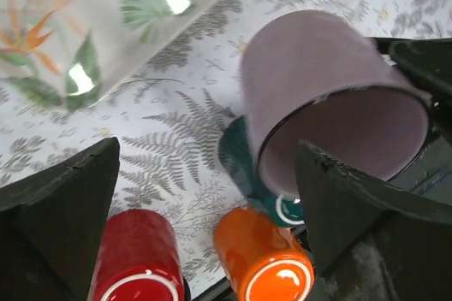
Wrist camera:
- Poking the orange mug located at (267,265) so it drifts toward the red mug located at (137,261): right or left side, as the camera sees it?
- Right.
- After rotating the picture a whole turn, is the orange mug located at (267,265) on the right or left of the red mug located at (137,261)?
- Right.
